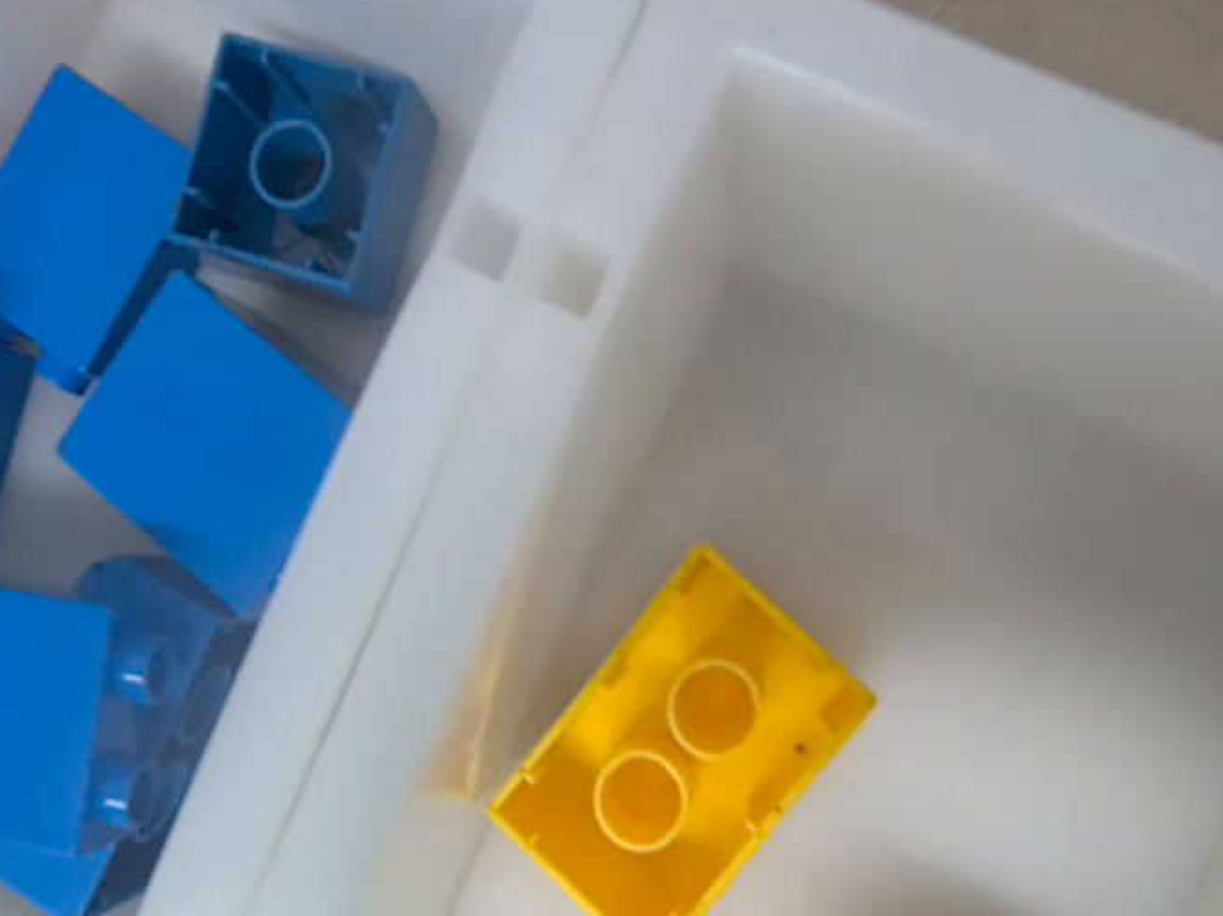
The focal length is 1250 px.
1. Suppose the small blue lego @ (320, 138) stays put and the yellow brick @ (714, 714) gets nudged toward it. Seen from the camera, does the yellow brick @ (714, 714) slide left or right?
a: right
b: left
b: left
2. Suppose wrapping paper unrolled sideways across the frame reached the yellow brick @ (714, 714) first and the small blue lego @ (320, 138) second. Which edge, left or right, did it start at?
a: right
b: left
a: right
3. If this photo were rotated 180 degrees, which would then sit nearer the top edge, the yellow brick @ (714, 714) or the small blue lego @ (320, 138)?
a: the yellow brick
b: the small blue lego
a: the yellow brick
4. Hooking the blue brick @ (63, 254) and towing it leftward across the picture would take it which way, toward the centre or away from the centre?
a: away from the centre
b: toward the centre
a: away from the centre
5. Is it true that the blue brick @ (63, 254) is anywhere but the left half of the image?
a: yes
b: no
b: no
